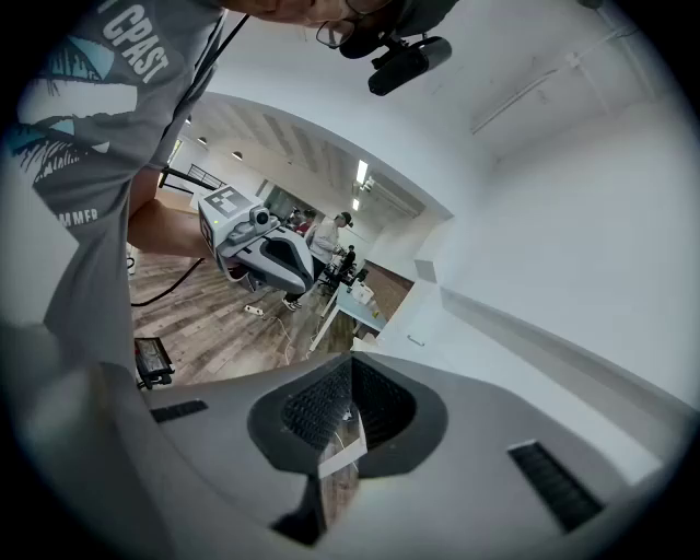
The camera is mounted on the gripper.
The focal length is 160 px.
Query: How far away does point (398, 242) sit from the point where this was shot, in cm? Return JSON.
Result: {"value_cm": 349.9}
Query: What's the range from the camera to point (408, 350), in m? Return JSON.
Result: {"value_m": 1.185}
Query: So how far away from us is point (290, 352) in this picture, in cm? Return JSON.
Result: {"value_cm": 171.2}
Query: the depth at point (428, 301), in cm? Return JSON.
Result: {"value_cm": 136.1}
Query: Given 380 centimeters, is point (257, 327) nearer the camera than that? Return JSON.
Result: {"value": true}
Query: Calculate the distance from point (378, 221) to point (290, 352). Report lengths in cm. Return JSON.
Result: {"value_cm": 486.9}
